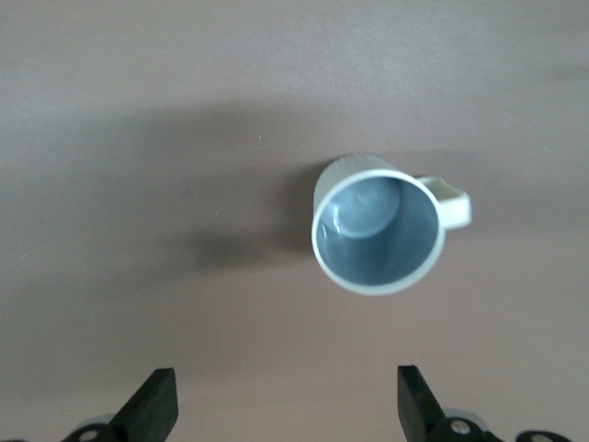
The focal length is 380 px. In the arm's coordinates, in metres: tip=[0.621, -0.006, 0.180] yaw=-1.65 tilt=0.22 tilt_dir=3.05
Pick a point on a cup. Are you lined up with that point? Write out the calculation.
Cup: pixel (383, 219)
Going straight down, the gripper lands at: (299, 234)
Offset right in the picture ≈ 0.074 m
Offset up in the picture ≈ 0.014 m
Picture right, in the arm's axes = (cos(yaw), sin(yaw)) = (cos(-1.65), sin(-1.65)) = (-0.079, -0.997)
Picture up, in the arm's axes = (-sin(yaw), cos(yaw)) = (0.997, -0.079)
Move = offset right × picture right + offset up × picture up = 0.074 × (-0.079, -0.997) + 0.014 × (0.997, -0.079) = (0.008, -0.075) m
New position = tip + move = (0.621, -0.006) + (0.008, -0.075) = (0.629, -0.081) m
Length of the move = √(0.008² + (-0.075)²) = 0.075 m
Lined up (within 0.02 m)? 0.075 ≥ 0.02, so no
